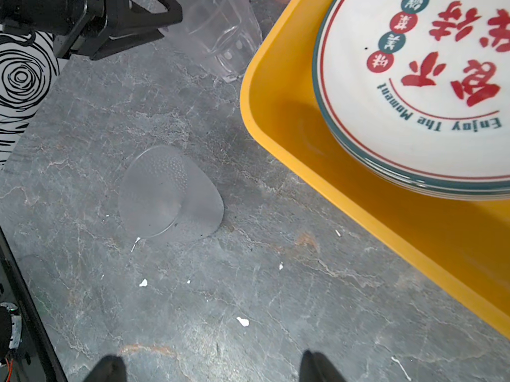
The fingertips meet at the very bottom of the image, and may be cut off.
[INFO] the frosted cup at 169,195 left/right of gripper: Left
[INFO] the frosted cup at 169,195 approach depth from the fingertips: 7in
